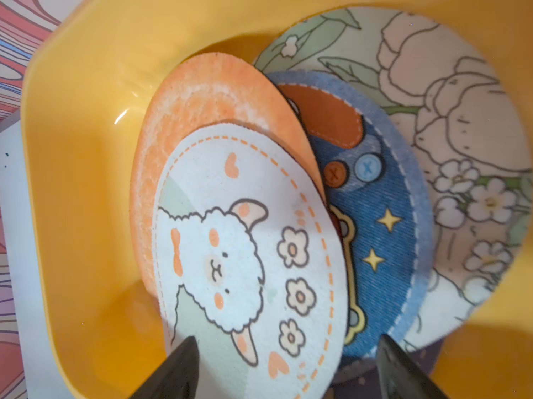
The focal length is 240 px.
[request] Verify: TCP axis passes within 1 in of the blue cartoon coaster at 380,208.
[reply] no
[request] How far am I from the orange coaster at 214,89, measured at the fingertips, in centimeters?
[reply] 14.6 cm from the fingertips.
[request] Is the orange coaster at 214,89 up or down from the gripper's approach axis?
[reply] You'd move up.
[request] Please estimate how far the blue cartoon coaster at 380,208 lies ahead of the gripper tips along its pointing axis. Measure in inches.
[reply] Looks like 1.7 in.
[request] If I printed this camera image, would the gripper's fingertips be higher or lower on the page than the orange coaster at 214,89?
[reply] In the camera image, the gripper's fingertips appear lower than the orange coaster at 214,89.
